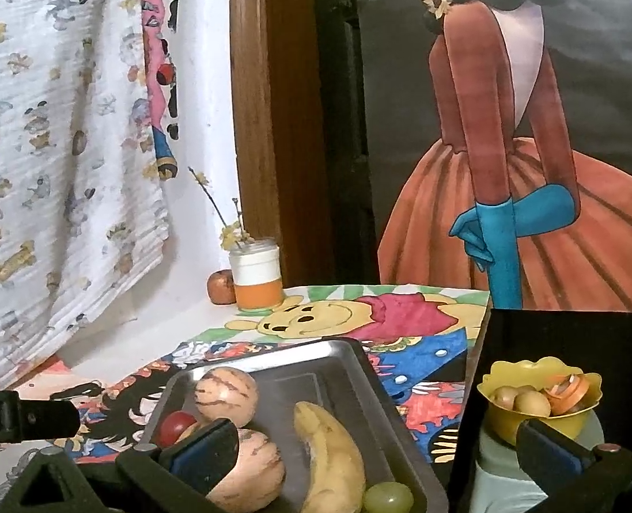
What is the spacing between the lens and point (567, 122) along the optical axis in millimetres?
679

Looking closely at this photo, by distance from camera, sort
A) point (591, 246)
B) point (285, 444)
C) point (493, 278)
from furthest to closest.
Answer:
point (493, 278) > point (591, 246) > point (285, 444)

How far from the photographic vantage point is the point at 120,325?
602mm

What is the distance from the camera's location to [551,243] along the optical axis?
2.405 ft

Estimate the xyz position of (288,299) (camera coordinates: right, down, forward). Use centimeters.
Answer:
(-4.5, 7.0, 70.8)

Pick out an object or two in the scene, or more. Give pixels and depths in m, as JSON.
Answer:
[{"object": "banana", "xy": [328, 480], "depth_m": 0.204}, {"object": "grape", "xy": [388, 502], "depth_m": 0.193}]

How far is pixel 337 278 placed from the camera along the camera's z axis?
0.963m

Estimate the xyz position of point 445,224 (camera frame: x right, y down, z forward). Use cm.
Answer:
(25.4, -6.7, 82.7)

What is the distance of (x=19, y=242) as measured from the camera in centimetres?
43.0

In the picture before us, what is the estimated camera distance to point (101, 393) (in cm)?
42.1

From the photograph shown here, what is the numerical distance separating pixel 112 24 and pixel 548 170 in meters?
0.792

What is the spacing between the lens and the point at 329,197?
926mm

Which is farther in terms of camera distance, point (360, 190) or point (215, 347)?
point (360, 190)

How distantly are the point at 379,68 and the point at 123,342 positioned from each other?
0.695 metres

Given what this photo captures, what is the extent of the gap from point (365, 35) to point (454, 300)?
594 mm

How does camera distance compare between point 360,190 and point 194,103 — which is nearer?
point 194,103

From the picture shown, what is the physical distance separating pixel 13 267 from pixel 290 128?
1.759 ft

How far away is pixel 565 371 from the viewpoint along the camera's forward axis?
0.660 meters
